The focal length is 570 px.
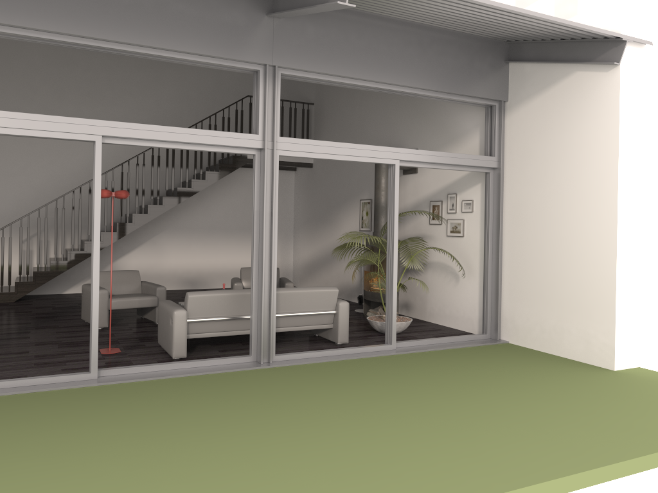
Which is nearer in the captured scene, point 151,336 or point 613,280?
point 613,280

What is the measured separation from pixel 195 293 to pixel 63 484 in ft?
9.80

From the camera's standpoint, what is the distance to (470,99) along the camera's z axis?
7.05 meters

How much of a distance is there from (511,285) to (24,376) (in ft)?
18.0

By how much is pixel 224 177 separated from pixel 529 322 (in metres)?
7.71

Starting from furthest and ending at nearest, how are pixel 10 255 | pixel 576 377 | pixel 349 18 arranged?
pixel 10 255, pixel 349 18, pixel 576 377

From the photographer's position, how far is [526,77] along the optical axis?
7.01 meters

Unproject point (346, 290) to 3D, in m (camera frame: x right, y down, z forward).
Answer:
(0.34, 1.28, 10.99)

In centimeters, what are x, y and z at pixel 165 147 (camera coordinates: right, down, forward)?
(-157, -74, 546)

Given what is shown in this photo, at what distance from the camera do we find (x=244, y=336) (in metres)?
7.31

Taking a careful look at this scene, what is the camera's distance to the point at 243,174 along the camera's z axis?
12763 mm

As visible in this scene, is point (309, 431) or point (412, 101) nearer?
point (309, 431)

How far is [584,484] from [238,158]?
939cm

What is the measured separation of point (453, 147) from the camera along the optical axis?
323 inches

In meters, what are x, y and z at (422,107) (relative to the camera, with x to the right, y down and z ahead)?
(1.46, -1.83, 8.91)

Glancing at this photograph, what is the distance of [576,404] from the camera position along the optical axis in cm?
473

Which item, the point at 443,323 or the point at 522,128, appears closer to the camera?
the point at 522,128

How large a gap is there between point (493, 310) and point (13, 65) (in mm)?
10469

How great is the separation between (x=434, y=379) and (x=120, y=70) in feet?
33.6

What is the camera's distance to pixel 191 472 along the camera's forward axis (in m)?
3.30

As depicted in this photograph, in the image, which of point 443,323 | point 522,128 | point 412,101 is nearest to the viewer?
point 522,128

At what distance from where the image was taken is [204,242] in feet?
40.6

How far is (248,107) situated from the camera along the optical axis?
13.8m
